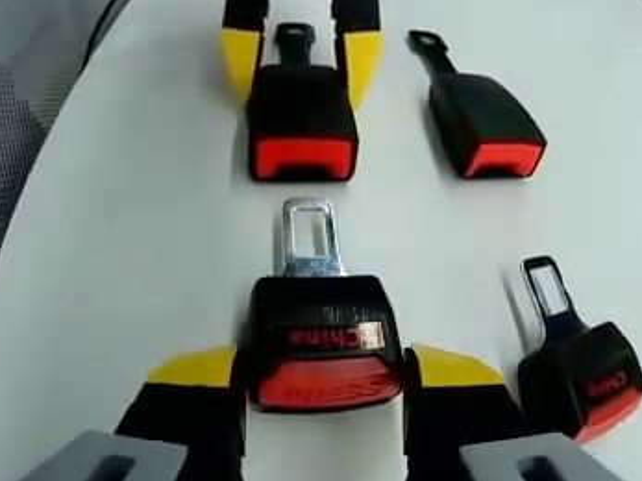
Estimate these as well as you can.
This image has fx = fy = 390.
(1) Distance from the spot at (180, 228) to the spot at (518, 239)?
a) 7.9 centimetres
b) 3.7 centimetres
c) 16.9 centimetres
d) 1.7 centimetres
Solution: c) 16.9 centimetres
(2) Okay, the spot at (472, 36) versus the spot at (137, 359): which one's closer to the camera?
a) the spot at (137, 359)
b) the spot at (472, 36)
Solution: a) the spot at (137, 359)
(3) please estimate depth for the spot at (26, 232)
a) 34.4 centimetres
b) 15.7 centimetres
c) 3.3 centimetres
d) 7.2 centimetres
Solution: b) 15.7 centimetres
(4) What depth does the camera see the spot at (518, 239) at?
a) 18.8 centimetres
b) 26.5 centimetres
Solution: a) 18.8 centimetres
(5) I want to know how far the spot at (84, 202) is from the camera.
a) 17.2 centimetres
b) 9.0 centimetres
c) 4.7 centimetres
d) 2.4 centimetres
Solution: a) 17.2 centimetres
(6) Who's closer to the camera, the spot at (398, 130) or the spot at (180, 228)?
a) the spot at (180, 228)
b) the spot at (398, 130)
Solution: a) the spot at (180, 228)
